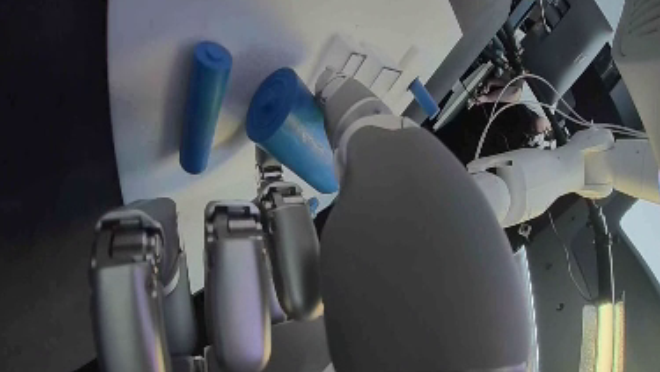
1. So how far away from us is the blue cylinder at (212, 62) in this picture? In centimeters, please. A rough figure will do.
Its depth is about 7 cm.
